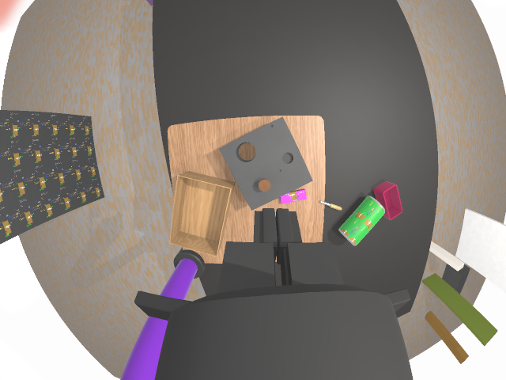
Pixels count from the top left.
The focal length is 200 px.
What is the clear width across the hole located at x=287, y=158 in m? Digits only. 0.023
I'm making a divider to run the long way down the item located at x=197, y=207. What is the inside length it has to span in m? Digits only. 0.163
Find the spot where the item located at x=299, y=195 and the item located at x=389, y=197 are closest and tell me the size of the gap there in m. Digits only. 0.199
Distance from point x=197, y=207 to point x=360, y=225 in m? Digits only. 0.407
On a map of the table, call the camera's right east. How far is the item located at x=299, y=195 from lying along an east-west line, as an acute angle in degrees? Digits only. 11
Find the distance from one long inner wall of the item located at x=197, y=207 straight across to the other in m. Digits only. 0.116
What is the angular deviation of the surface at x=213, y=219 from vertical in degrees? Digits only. 90
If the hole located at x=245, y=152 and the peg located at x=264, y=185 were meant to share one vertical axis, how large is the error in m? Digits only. 0.076
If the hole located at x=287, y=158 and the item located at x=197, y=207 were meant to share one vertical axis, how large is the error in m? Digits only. 0.231
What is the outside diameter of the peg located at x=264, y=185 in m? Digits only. 0.024
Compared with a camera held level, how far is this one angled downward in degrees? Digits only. 78
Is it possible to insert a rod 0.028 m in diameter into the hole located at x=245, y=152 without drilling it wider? Yep
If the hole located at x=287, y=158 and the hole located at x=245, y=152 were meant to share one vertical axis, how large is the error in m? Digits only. 0.087
